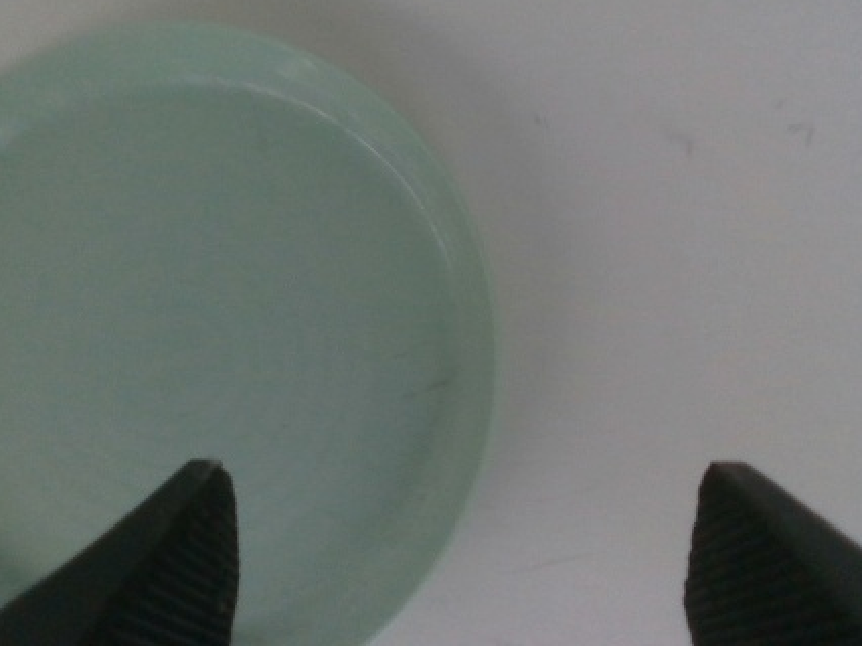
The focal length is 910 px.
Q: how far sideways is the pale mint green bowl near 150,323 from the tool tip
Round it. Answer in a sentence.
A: To be in line with the pale mint green bowl near 150,323, the fingertips should slide 8 centimetres left.
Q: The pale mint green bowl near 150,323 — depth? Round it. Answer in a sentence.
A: The range from the camera to the pale mint green bowl near 150,323 is 25 centimetres.
